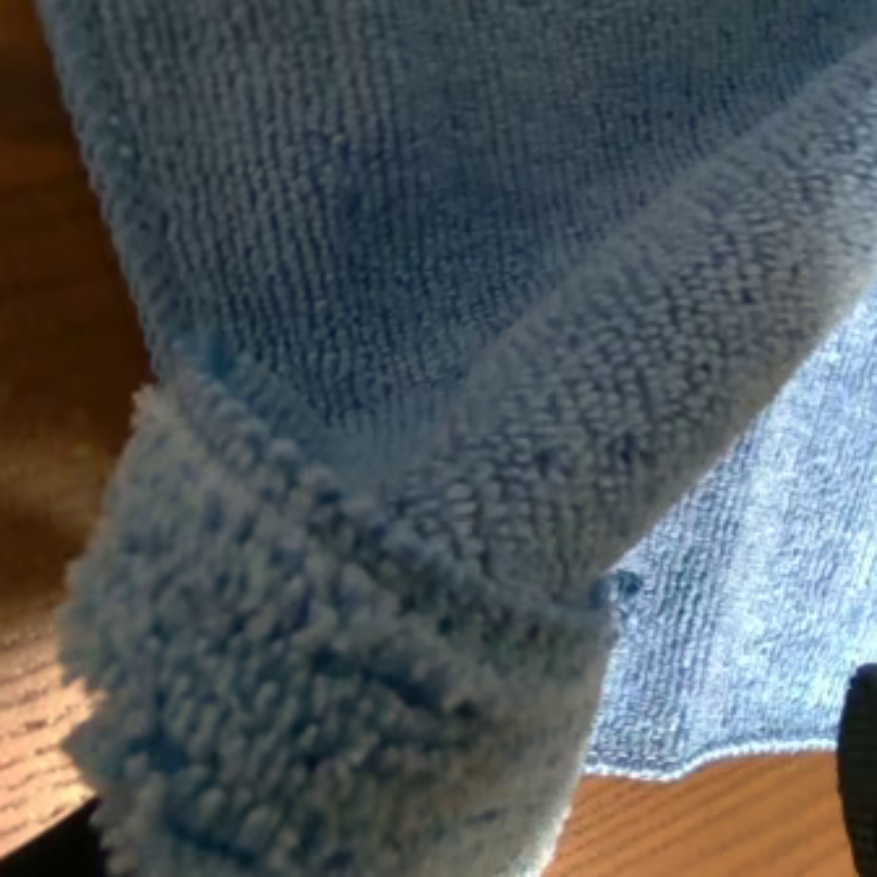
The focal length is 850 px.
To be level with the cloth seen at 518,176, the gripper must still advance 0.045 meters.
